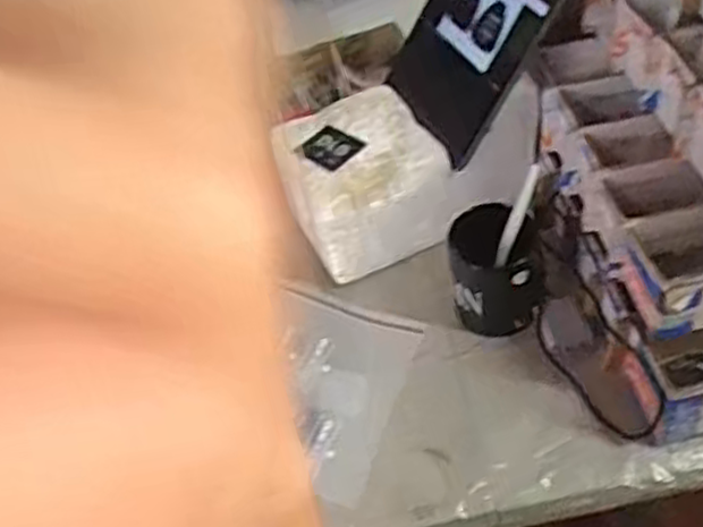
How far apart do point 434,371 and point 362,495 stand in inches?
5.51

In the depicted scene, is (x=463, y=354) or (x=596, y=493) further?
(x=463, y=354)

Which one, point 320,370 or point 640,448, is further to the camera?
point 320,370

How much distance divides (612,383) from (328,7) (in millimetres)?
812

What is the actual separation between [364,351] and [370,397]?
0.051m

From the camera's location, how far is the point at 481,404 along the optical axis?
723mm

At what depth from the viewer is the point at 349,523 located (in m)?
0.664

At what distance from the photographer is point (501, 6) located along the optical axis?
2.566ft

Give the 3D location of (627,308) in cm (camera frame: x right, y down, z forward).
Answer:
(23.2, 3.8, 68.4)

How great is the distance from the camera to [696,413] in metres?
0.629

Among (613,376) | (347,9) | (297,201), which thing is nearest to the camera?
(613,376)

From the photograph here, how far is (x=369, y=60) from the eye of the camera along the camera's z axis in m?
1.077

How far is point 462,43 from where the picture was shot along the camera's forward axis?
0.825 meters

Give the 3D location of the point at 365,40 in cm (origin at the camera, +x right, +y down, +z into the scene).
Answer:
(1.9, -28.1, 105.4)

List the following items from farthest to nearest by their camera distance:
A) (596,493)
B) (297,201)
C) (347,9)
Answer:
1. (347,9)
2. (297,201)
3. (596,493)

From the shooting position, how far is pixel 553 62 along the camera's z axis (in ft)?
2.614

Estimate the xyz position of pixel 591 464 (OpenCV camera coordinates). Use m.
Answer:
(0.196, 0.164, 0.662)

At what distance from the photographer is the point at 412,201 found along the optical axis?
0.810 m

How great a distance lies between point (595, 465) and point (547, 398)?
7.5cm

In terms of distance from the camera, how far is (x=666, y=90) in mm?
670

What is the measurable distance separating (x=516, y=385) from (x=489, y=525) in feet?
0.420

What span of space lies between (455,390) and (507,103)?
0.270m
